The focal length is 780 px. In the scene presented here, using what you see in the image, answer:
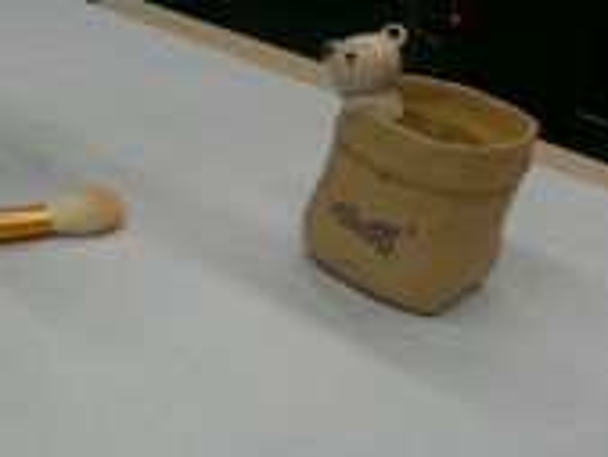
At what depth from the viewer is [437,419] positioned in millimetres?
277

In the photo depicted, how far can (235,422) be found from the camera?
26.0 cm

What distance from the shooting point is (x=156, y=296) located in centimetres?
31.8

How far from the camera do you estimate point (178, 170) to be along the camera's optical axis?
1.390 feet

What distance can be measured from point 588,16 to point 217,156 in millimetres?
1769

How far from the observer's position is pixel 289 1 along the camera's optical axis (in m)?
1.722

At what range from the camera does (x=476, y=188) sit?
0.304m

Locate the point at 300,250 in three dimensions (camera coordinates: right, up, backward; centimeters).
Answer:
(-0.2, -1.0, -36.7)

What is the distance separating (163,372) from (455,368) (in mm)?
111

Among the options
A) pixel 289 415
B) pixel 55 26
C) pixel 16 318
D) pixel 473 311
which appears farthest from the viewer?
pixel 55 26

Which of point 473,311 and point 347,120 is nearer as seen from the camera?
point 347,120

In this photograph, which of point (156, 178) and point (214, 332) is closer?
point (214, 332)

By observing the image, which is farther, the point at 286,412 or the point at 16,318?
the point at 16,318

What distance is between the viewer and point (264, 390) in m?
0.277

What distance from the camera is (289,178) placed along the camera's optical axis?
432 millimetres

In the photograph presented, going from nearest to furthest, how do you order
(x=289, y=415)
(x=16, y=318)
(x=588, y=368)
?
(x=289, y=415) < (x=16, y=318) < (x=588, y=368)

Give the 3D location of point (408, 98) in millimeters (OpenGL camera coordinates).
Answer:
(45, 56, -355)

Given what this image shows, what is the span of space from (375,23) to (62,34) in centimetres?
133.3

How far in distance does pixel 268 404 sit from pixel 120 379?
5.3 centimetres

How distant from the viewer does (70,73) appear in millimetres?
531

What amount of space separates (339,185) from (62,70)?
29.2 centimetres

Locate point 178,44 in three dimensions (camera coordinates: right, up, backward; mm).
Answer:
(-100, 143, -617)

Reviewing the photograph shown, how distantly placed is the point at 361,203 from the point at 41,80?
29.1 cm
